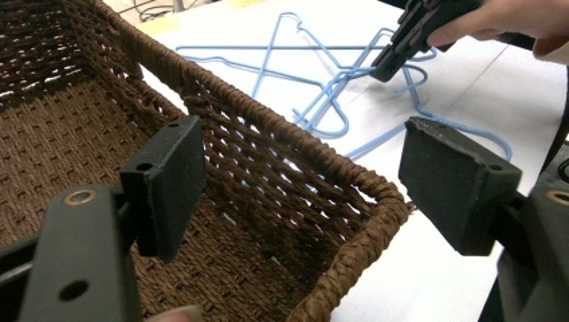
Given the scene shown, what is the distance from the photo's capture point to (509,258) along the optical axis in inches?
2.89

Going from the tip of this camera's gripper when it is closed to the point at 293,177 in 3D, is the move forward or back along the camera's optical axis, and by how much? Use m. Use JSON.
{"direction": "forward", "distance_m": 0.041}

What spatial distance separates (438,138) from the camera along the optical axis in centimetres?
9.1

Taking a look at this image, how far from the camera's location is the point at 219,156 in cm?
19.4

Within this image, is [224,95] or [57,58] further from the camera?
[57,58]

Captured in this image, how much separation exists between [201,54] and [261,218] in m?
0.301

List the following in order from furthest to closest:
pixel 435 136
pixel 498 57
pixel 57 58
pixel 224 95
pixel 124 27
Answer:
1. pixel 498 57
2. pixel 57 58
3. pixel 124 27
4. pixel 224 95
5. pixel 435 136

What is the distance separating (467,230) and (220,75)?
0.344m

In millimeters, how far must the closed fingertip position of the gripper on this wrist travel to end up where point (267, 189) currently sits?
67

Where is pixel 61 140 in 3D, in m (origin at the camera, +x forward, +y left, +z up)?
(0.273, 0.211, 0.020)

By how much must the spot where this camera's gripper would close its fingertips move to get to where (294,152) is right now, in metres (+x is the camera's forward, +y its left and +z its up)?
(0.031, 0.000, 0.000)

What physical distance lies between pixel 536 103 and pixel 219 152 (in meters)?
0.416

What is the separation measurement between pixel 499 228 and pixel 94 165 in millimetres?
288

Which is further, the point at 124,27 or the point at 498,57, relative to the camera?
the point at 498,57

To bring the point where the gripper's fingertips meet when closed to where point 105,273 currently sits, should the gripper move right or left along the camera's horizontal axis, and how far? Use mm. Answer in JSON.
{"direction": "left", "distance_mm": 37}

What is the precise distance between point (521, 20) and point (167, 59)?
317 mm

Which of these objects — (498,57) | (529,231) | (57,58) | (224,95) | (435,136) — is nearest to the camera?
(529,231)

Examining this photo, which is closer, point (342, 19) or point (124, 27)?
point (124, 27)

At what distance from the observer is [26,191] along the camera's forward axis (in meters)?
0.234

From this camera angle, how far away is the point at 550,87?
0.401m

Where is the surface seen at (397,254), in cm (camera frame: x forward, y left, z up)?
(22.2, -8.7, -7.1)

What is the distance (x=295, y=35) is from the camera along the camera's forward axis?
1.519ft

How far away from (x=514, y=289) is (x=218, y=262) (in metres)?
0.175

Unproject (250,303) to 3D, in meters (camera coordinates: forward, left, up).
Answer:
(0.188, 0.022, -0.092)

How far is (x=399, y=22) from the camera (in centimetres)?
33.7

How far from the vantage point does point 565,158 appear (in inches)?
45.95

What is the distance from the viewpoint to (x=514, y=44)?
0.491 meters
